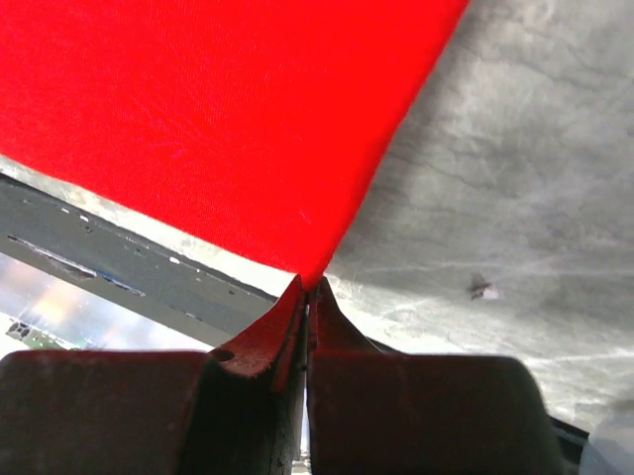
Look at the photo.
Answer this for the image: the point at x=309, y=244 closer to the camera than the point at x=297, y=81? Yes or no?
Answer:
no
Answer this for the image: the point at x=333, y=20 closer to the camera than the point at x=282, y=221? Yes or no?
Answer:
yes
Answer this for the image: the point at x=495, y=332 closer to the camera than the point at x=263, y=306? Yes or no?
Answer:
yes
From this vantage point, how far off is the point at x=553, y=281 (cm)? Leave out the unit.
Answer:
11.4
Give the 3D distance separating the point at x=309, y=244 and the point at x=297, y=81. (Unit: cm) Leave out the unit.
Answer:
5.7
